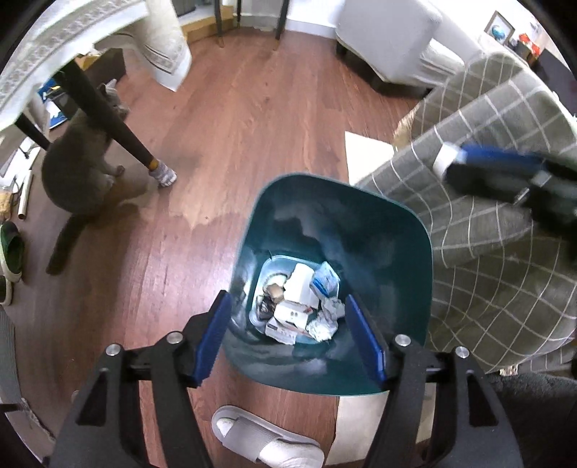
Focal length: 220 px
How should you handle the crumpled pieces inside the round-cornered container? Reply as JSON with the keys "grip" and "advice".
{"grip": "gentle pinch", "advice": "Lower the fingers in from above without hitting the rim, and pick up one piece at a time."}
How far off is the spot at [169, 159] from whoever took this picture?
54.1 centimeters
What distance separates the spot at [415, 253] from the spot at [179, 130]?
70.0 centimeters
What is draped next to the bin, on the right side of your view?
A grey cloth with a light grid pattern is draped next to the bin.
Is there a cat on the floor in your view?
Yes, there is.
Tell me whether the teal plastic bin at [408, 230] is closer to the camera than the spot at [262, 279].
yep
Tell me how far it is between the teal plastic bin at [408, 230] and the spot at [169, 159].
60.9 centimeters
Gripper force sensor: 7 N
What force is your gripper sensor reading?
My gripper force sensor is reading 7 N.
